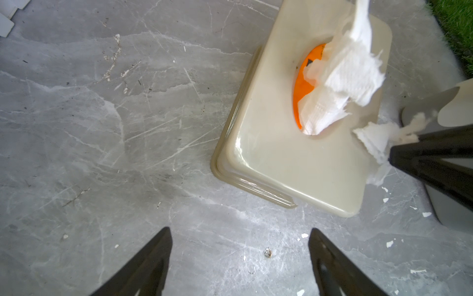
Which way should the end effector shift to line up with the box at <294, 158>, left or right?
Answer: right
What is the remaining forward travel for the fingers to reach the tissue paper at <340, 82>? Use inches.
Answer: 1.6 in
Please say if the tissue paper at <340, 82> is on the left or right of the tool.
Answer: right
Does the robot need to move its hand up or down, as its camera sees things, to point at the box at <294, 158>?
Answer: up
